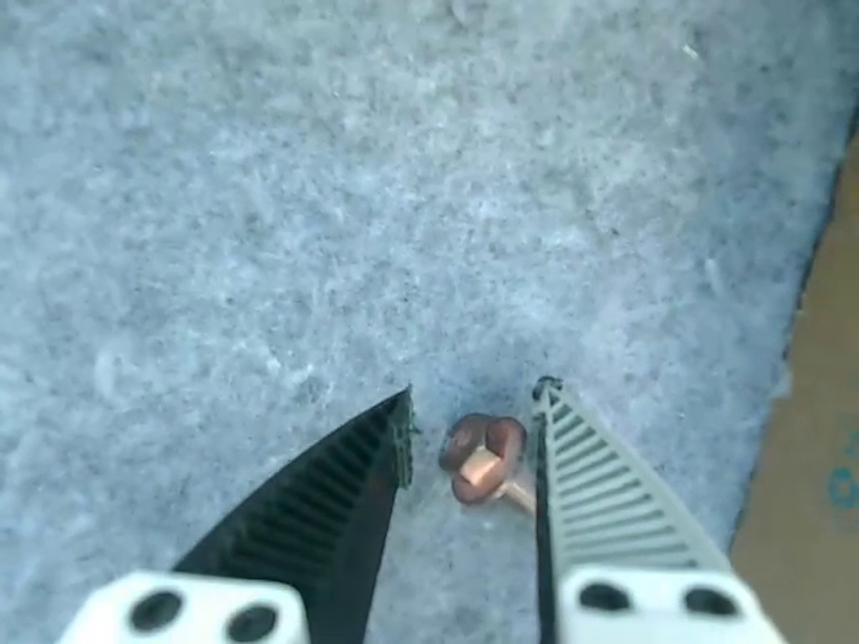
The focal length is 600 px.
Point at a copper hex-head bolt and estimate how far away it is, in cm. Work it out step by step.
Pixel: (481, 455)
Edge pixels: (485, 500), (495, 418)
Size in pixels = √((495 − 485)² + (500 − 418)²) = 83 px
Physical size ≈ 1.7 cm
Depth = focal length × physical size ÷ size in pixels = 600 × 1.7 ÷ 83 = 12.3 cm
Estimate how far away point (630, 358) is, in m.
0.132
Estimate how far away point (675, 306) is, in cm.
12.9
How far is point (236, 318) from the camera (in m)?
0.123
